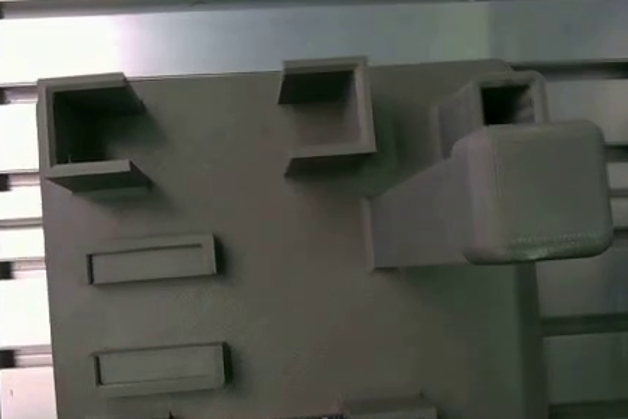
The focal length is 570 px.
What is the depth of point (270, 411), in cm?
25.2
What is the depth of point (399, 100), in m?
0.26
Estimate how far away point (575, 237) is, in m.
0.12
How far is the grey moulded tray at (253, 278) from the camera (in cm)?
25.5
